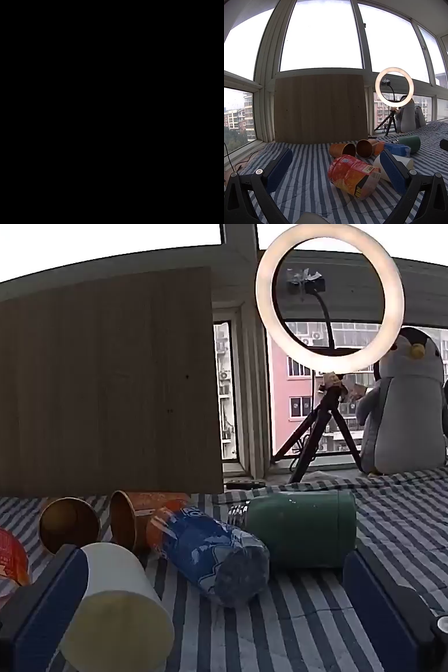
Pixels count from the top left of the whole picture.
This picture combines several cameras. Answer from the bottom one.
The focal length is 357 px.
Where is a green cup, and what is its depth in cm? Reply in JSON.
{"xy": [302, 530], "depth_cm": 31.5}
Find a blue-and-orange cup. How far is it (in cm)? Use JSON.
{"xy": [213, 553], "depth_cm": 27.2}
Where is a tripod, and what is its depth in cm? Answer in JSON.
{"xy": [326, 416], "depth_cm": 59.6}
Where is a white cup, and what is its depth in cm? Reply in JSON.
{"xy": [121, 616], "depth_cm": 19.4}
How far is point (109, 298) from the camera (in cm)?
59.3
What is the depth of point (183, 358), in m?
0.599
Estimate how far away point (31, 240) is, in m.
0.624
